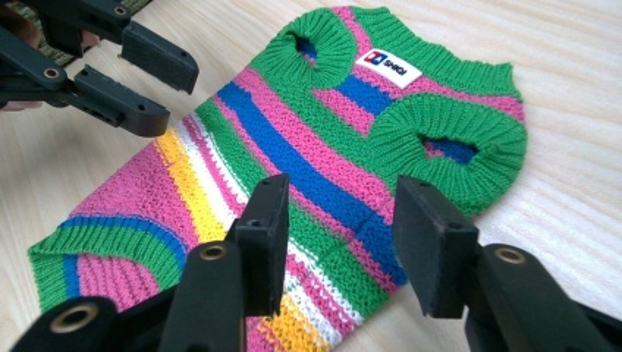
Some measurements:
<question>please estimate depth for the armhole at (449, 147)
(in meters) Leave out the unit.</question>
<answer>0.147</answer>
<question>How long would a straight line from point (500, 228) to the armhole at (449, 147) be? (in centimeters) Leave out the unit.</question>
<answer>4.1</answer>
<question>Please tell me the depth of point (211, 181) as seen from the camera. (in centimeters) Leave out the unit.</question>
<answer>17.5</answer>
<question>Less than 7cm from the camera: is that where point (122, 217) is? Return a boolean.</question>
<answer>false</answer>
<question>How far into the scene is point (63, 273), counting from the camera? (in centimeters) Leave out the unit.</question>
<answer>18.3</answer>
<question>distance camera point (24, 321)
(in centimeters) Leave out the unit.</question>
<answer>18.2</answer>
